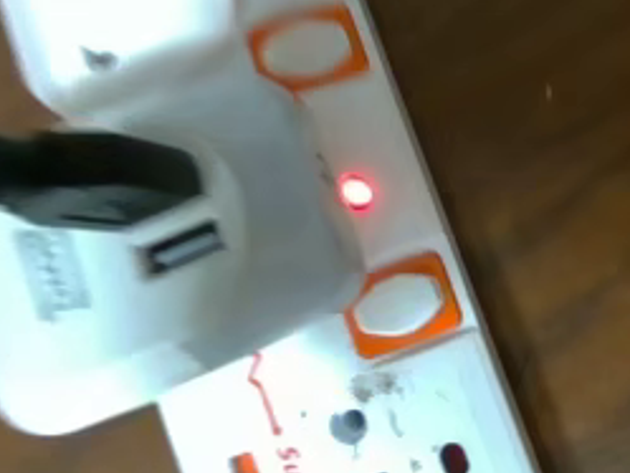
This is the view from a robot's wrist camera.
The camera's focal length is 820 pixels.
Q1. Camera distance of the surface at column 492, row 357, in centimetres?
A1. ~16.0 centimetres.

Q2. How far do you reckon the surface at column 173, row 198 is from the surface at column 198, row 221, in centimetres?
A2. ~0.7 centimetres.

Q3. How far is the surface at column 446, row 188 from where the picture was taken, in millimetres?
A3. ~181 millimetres.

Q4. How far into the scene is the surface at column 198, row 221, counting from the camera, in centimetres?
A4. ~13.4 centimetres.

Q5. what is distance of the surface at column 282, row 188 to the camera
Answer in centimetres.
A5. ~13.5 centimetres.

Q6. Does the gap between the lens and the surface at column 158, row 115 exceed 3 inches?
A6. Yes.

